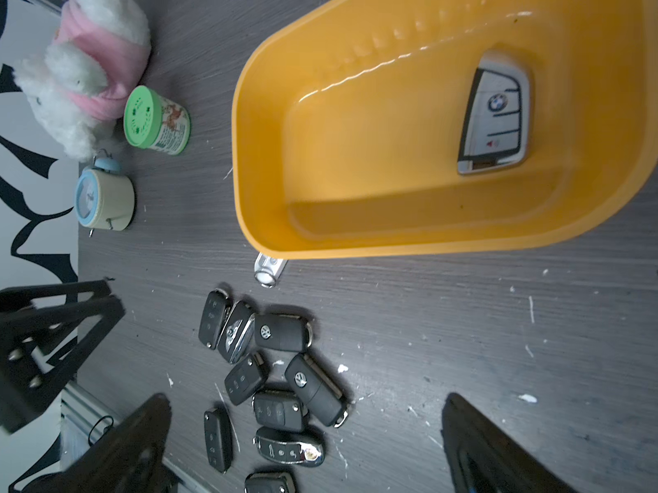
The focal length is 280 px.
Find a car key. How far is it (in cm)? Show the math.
Position in the image: (313, 385)
Edges: (303, 403), (330, 379)
Span in the image = √((330 − 303)² + (403 − 379)²) = 36 px
Physical span ≈ 3.5 cm
Distance from the camera = focal length × physical span / span in the image = 280 × 3.5 / 36 = 27.2 cm
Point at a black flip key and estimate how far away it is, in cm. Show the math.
Position in the image: (283, 332)
Edges: (281, 350), (285, 314)
Span in the image = √((285 − 281)² + (350 − 314)²) = 36 px
Physical span ≈ 3.5 cm
Distance from the camera = focal length × physical span / span in the image = 280 × 3.5 / 36 = 27.2 cm
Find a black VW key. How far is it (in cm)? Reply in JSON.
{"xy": [280, 411], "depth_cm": 28.1}
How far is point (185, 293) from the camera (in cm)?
39.7
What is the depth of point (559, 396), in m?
0.179
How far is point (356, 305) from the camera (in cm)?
25.6
